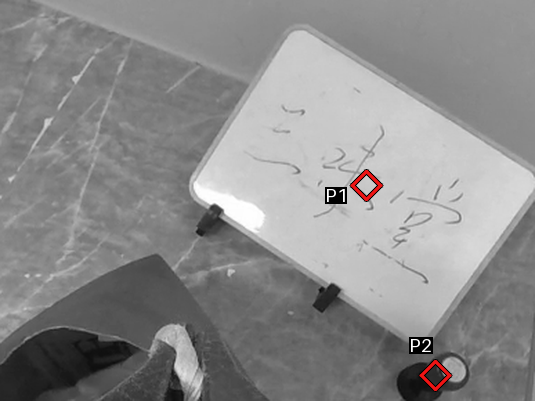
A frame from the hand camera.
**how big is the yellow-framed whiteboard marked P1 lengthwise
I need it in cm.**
29.9 cm.

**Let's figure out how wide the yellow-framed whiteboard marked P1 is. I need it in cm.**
21.1 cm.

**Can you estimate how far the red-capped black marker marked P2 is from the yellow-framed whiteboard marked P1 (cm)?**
19.6 cm.

